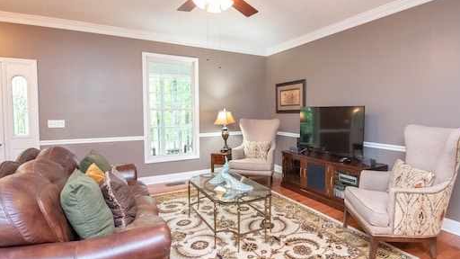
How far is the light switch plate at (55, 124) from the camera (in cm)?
362.9
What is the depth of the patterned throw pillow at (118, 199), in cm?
169.7
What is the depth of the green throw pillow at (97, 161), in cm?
239.3
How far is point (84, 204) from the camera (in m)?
1.318
